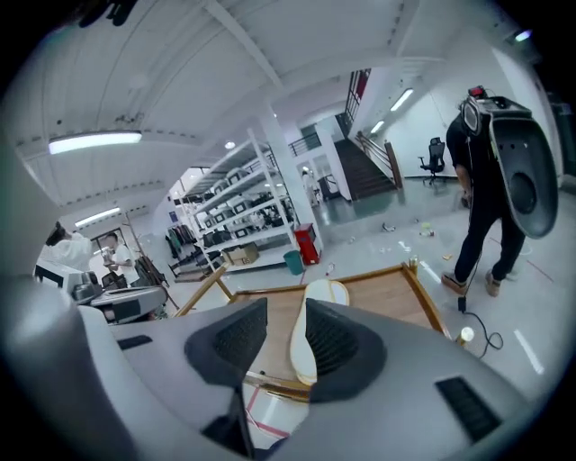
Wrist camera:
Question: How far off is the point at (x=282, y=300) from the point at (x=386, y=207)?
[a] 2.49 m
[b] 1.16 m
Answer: [a]

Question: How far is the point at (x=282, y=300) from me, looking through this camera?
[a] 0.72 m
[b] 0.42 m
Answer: [b]

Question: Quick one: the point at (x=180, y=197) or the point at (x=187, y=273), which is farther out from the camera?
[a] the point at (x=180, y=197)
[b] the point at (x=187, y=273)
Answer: [b]

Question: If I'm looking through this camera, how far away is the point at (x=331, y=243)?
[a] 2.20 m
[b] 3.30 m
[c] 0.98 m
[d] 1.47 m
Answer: [a]

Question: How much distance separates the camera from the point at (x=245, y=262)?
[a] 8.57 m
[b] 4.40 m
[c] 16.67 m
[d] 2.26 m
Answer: [d]

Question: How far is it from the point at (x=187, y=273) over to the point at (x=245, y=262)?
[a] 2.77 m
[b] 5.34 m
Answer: [a]

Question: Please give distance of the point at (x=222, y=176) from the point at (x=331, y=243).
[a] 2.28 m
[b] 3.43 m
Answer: [a]

